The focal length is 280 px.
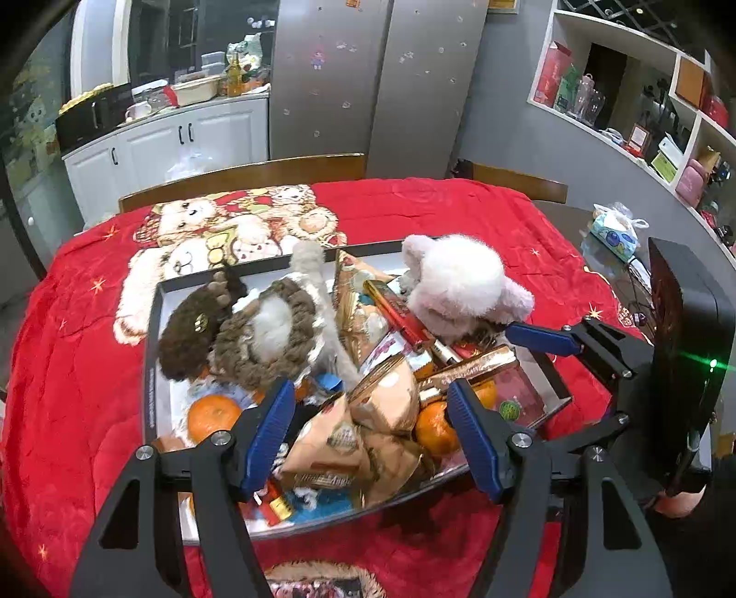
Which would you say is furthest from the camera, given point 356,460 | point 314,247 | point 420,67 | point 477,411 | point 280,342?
point 420,67

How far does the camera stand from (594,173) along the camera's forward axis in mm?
651

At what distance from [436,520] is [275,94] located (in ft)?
4.109

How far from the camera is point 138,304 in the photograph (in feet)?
0.727

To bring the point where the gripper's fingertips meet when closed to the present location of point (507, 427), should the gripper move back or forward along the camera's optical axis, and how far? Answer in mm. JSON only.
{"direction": "back", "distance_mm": 50}

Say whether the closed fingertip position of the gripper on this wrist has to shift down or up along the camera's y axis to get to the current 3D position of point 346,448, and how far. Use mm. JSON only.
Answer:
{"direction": "down", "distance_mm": 38}

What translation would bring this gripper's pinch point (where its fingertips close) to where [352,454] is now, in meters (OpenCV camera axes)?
(-0.009, 0.043, 0.005)

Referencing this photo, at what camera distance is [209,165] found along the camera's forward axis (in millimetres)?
1205

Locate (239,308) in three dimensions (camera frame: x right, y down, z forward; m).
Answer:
(-0.081, 0.001, 0.165)

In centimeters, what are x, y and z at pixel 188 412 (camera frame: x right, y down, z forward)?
(-10.4, 6.1, 13.1)

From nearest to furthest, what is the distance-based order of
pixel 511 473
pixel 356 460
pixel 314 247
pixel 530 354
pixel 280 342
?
pixel 511 473 → pixel 356 460 → pixel 280 342 → pixel 314 247 → pixel 530 354

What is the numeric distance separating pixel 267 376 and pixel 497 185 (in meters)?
0.770

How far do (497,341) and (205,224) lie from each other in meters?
0.354

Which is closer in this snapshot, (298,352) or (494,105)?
(298,352)

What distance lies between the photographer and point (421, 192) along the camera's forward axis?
17.42 inches

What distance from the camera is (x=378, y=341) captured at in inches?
7.56

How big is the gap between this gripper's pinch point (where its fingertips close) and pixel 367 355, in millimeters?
58

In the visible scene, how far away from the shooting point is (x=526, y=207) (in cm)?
47.0

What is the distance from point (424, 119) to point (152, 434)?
1.405 m

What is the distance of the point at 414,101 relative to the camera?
3.280ft

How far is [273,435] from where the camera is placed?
8.7cm

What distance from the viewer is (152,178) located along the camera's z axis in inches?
43.15

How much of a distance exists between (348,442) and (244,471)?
79 mm

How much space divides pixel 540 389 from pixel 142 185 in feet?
6.019

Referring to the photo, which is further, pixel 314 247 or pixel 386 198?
pixel 386 198

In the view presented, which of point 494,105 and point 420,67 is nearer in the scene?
point 420,67

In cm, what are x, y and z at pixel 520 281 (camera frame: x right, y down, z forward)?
(19.6, -3.4, 32.7)
